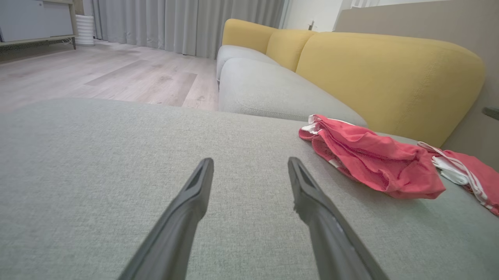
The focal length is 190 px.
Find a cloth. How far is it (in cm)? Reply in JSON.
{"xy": [387, 163], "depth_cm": 25.8}
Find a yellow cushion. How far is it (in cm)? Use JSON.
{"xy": [406, 80], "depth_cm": 66.4}
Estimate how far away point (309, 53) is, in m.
1.435
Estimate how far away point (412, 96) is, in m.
0.653
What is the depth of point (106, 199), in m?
0.179
